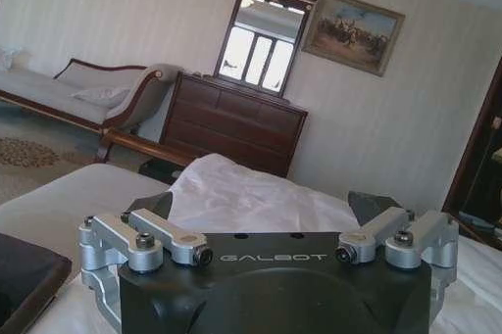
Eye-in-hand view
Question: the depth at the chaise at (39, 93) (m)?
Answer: 3.090 meters.

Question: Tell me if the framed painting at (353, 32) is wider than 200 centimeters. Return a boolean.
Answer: False

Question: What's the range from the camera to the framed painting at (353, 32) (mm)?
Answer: 3522 millimeters.

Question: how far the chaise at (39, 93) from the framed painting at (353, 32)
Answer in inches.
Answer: 107.7 inches.

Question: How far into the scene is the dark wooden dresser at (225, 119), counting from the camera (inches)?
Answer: 127.5 inches.

